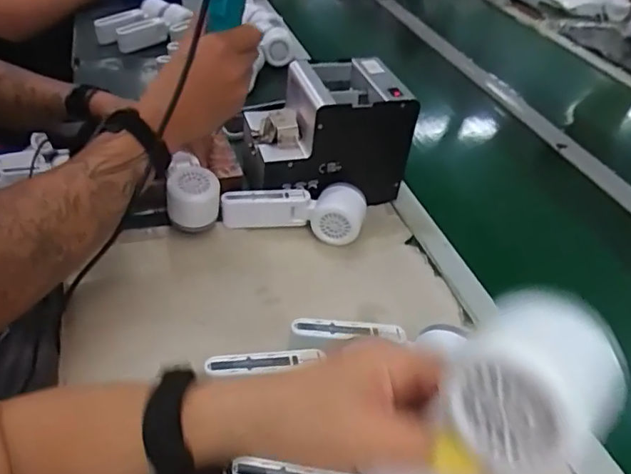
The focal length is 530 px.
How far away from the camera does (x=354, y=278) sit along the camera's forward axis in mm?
592

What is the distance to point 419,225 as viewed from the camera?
0.667m

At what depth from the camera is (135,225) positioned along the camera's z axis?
602 millimetres

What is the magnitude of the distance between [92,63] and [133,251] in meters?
0.460

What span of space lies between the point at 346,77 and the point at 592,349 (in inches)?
21.11

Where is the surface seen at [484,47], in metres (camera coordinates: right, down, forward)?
(0.473, -0.535, 1.581)

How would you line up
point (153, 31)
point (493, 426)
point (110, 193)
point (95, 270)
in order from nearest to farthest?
point (493, 426) < point (110, 193) < point (95, 270) < point (153, 31)

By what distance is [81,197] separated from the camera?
0.423 m

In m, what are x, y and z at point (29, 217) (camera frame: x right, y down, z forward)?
(-0.223, -0.014, 0.396)

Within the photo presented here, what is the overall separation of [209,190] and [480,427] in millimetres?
416

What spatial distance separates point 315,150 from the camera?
612mm

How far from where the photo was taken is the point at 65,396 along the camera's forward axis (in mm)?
315

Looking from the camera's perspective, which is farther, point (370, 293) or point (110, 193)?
point (370, 293)

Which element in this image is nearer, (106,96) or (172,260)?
(172,260)

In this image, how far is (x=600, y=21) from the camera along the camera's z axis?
1.379 metres

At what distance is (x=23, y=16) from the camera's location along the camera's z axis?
99.7 cm

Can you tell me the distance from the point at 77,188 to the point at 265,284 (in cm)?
22.2

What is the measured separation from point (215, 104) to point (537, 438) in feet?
1.406

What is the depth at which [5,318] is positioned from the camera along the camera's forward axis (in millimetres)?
399

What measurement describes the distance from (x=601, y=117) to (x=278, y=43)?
103.6cm

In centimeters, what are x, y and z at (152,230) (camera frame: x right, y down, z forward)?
(-19.0, -0.6, 60.1)

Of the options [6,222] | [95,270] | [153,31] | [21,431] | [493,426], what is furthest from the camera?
[153,31]

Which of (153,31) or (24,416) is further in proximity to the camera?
(153,31)
